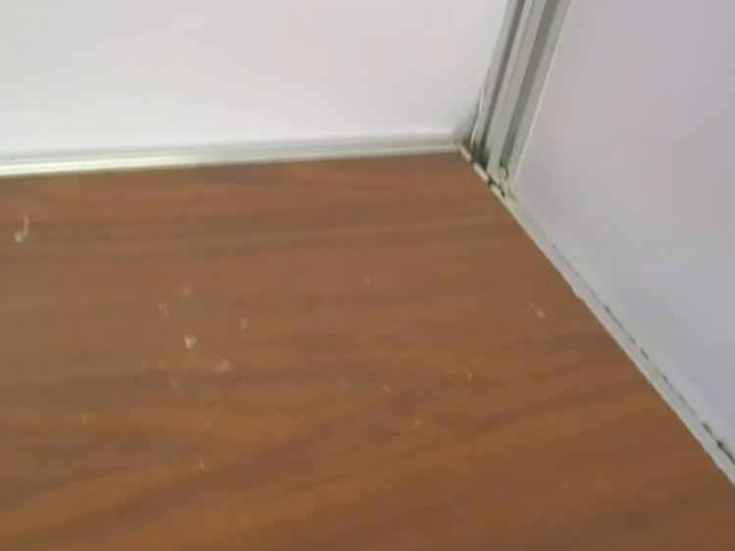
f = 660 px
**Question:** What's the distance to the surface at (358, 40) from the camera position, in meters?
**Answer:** The camera is 0.46 metres from the surface at (358, 40).

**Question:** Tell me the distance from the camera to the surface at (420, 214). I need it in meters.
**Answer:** Its depth is about 0.45 metres.

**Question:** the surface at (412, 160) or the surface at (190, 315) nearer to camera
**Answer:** The surface at (190, 315).

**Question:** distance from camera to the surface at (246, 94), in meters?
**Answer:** Depth: 0.46 metres.

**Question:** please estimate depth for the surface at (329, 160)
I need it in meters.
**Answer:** It's roughly 0.49 metres from the lens.

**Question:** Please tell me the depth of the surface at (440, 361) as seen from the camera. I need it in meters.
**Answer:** It's 0.34 metres away.

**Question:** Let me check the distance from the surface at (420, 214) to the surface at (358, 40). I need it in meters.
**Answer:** roughly 0.12 metres

